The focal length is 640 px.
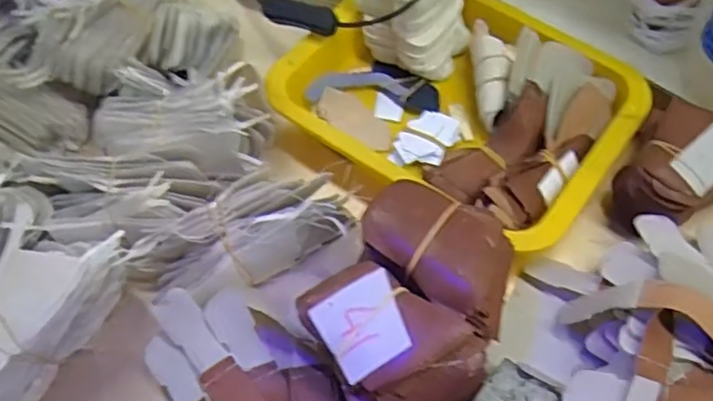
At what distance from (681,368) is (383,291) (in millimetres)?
189

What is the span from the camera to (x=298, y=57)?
1.706 feet

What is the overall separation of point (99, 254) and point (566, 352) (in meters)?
0.307

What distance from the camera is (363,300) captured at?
0.365 metres

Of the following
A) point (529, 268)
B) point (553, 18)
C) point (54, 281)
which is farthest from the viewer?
point (553, 18)

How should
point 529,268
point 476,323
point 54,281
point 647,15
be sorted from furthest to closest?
point 647,15
point 529,268
point 54,281
point 476,323

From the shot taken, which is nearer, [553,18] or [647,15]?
[647,15]

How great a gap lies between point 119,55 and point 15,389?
246mm

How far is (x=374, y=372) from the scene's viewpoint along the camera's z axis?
0.346 meters

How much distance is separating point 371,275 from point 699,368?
210 mm

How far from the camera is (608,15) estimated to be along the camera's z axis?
541 mm

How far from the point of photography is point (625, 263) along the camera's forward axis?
414 mm

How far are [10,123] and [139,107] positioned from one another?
4.04 inches

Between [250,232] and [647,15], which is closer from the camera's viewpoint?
[250,232]

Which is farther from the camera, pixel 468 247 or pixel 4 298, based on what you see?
pixel 4 298

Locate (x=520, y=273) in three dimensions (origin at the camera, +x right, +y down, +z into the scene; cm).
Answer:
(11.9, 5.2, 45.4)

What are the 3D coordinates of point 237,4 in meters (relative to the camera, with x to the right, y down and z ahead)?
(-0.102, -0.172, 0.609)

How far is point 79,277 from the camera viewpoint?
1.358 feet

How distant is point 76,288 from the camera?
415 mm

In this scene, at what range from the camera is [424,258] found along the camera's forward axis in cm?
37.9

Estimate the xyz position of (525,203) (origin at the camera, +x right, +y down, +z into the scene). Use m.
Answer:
(0.122, 0.002, 0.454)

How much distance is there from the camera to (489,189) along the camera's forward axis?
1.464 feet

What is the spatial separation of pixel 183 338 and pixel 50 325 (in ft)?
0.249
